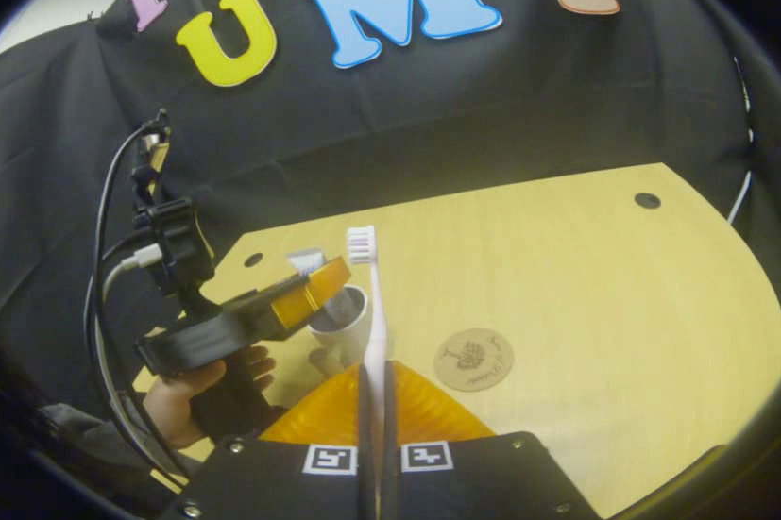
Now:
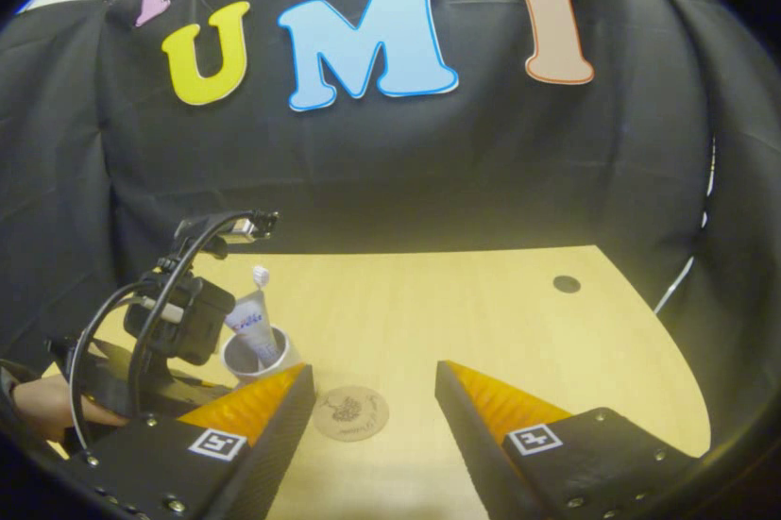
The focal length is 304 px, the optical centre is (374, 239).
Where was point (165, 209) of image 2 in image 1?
[225, 194]
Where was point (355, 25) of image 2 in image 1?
out of view
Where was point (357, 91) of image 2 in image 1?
[402, 38]
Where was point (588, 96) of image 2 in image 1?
[621, 24]
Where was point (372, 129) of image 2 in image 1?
[426, 72]
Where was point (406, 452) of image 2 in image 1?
[539, 388]
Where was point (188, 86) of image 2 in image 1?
[218, 70]
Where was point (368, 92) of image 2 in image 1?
[414, 38]
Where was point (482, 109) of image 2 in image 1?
[529, 41]
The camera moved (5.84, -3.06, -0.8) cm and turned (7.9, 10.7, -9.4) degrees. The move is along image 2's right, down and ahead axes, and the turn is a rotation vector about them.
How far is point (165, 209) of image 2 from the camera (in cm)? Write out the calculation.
Match in image 1: (225, 194)
Lens distortion: too large to triangulate
Depth ~ 79.5 cm
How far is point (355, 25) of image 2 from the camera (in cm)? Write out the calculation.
Match in image 1: out of view, so can't triangulate
Depth ~ 45.8 cm
